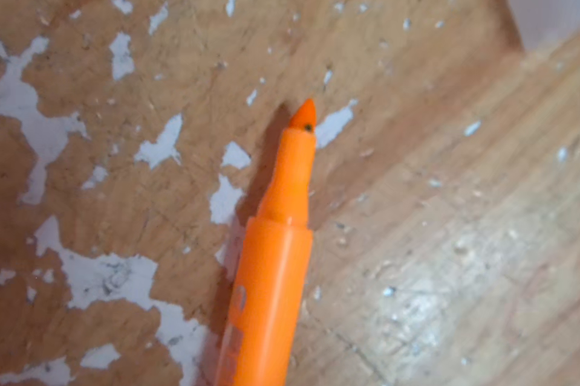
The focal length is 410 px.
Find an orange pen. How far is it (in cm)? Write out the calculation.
Pixel: (279, 237)
Edge pixels: (221, 343), (289, 356)
Span in the image = sqrt((289 - 221)^2 + (356 - 343)^2) = 69 px
Actual span ≈ 1.5 cm
Depth = focal length * actual span / span in the image = 410 * 1.5 / 69 = 8.9 cm
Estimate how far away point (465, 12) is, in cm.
9.9
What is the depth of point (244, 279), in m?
0.09
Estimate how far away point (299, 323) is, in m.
0.10
